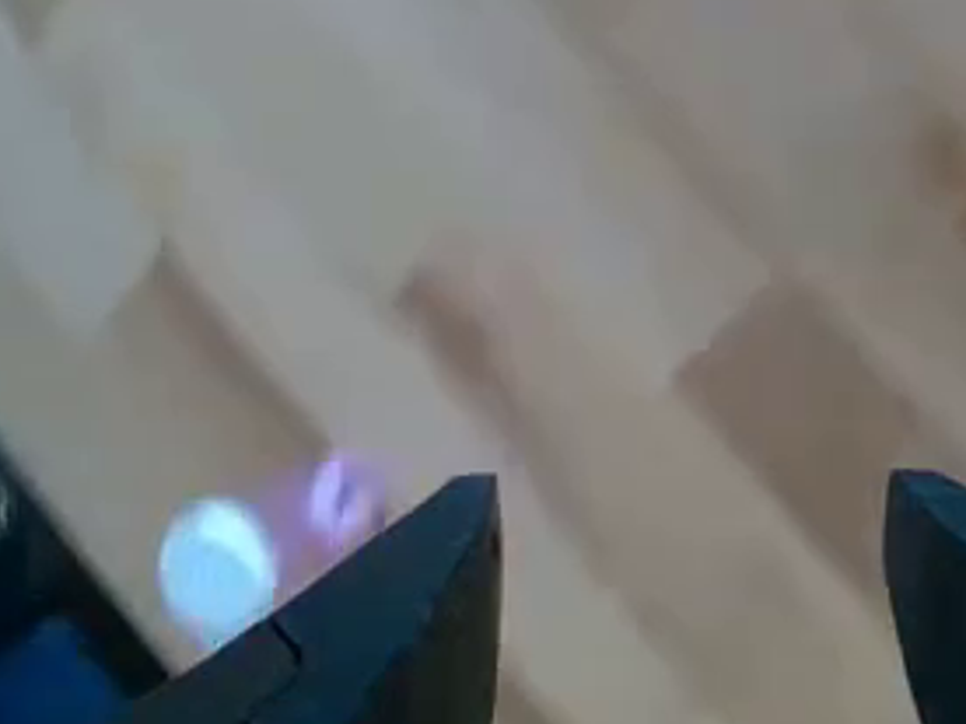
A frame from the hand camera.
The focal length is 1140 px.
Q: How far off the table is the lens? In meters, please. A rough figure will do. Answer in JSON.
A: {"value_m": 0.27}
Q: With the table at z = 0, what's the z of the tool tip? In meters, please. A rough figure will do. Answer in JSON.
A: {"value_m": 0.16}
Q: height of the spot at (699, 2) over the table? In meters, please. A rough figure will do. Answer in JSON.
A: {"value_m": 0.00}
